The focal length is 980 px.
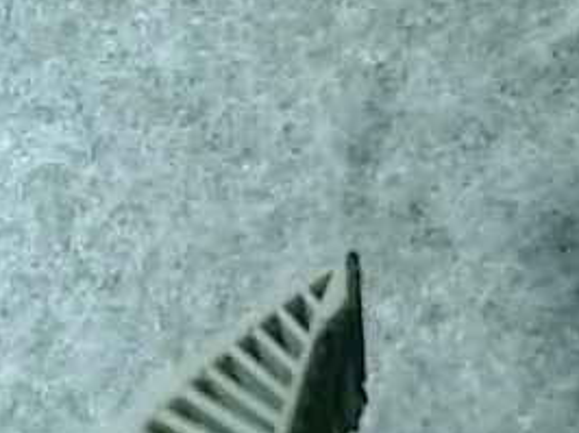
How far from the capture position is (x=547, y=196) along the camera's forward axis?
0.146 m

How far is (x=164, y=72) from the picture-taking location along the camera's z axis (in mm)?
187

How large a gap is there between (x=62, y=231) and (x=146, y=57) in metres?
0.037

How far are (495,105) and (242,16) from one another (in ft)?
0.171

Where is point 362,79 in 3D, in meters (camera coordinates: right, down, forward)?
(0.012, -0.023, 0.165)

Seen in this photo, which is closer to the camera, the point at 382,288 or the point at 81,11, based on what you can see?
the point at 382,288

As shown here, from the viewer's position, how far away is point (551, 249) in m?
0.145

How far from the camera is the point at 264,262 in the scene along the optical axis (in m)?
0.173

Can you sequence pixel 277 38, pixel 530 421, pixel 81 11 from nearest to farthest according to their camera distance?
1. pixel 530 421
2. pixel 277 38
3. pixel 81 11

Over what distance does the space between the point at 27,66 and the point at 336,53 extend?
0.072 meters

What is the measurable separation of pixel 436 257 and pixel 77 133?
0.080m

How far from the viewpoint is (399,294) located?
15.8 cm

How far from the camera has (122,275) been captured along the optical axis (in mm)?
190

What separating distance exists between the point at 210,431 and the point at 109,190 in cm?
10.3

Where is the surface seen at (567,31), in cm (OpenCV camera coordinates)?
(4.2, -2.8, 14.6)

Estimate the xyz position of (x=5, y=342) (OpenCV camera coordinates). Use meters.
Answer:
(-0.054, 0.024, 0.205)

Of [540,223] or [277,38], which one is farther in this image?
[277,38]

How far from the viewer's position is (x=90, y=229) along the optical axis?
0.195 metres

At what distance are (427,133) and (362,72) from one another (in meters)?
0.016

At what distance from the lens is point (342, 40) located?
16.7 cm

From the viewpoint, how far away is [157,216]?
186 millimetres

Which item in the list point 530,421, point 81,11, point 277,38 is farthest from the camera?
point 81,11

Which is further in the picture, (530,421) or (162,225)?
(162,225)
